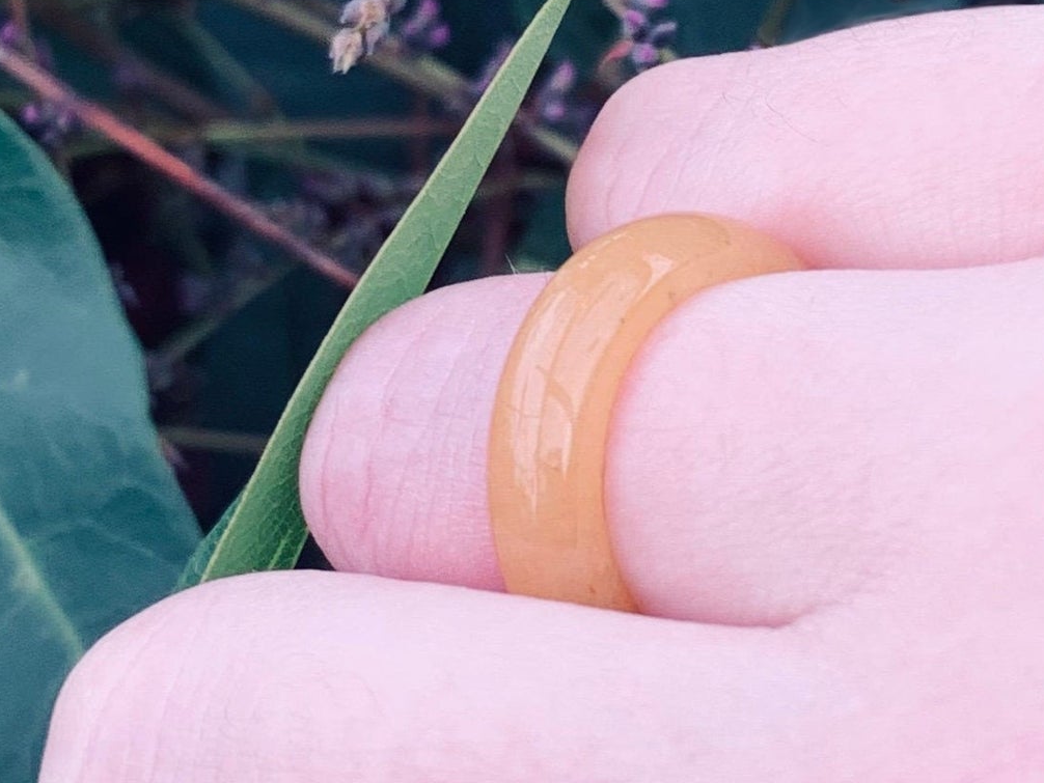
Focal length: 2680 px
lens-to-broad green leaf at <273, 475> distance (centimetres): 16.1
measured depth of the ring at <589, 387> (centimetres): 14.8
the spot at pixel <1022, 310> camera distance (centimetres): 14.3
